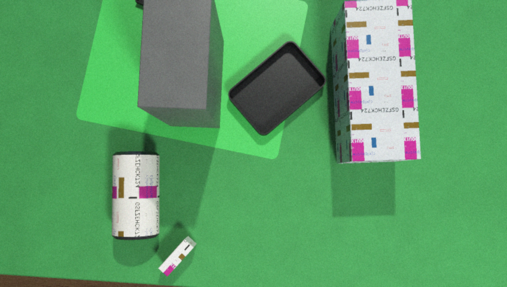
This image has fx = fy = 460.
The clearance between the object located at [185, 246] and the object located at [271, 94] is 18.7 cm.
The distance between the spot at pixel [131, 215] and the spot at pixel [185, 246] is 8.8 cm.
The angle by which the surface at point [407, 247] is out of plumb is 90 degrees.
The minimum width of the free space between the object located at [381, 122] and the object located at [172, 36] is 16.6 cm.
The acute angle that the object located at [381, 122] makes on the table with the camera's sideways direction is 88 degrees.
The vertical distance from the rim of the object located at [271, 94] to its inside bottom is 2.0 cm.
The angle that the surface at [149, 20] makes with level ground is 0 degrees.
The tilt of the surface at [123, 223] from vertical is 74 degrees.
